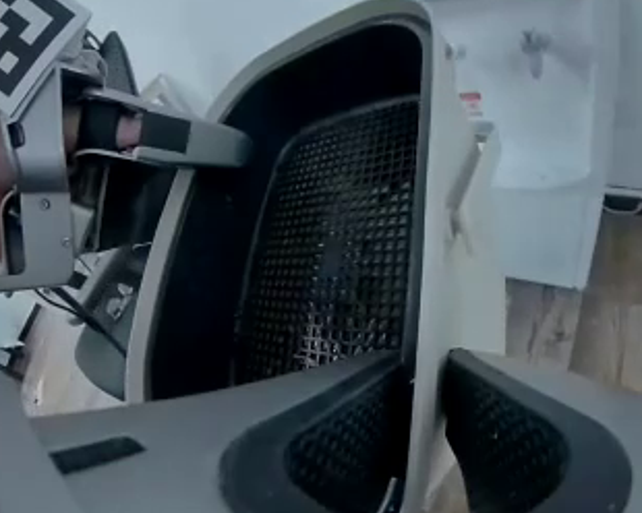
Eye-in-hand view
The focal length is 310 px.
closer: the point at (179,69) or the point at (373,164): The point at (373,164).
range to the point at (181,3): 93.8 cm.
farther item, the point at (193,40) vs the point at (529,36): The point at (193,40).
